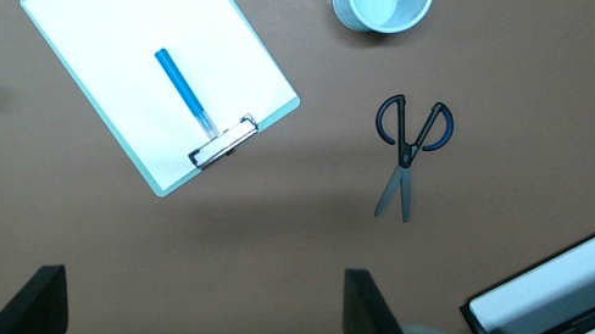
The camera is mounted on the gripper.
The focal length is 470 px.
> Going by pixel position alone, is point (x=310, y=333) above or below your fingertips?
In the photo, point (x=310, y=333) is below the fingertips.
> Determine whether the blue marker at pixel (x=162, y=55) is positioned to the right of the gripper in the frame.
No
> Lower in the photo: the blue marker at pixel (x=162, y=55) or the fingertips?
In the photo, the fingertips appear lower than the blue marker at pixel (x=162, y=55).
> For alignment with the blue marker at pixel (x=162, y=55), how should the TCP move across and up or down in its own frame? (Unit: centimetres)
Move 8 cm left and 8 cm up.
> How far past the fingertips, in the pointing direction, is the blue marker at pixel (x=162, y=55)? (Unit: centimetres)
43 cm from the fingertips.
